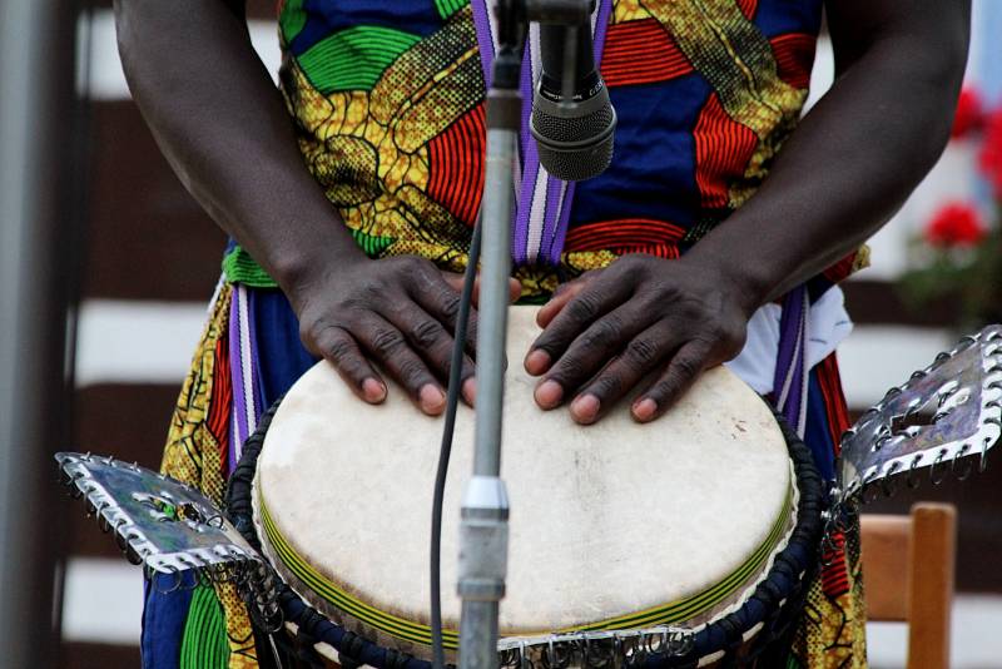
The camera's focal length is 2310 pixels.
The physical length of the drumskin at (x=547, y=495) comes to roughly 0.3 meters.
